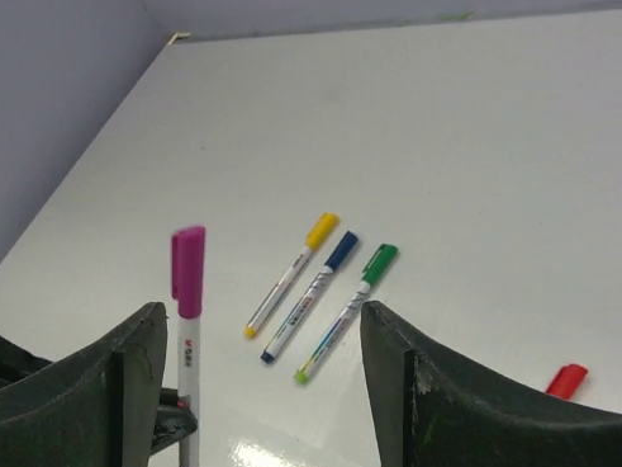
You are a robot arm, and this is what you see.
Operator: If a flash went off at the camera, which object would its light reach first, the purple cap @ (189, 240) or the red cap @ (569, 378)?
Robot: the purple cap
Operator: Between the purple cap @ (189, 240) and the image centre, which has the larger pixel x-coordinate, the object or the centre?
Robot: the centre
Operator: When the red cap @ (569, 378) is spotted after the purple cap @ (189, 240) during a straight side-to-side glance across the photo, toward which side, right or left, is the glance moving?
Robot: right
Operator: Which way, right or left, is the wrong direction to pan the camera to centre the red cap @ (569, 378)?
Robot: left
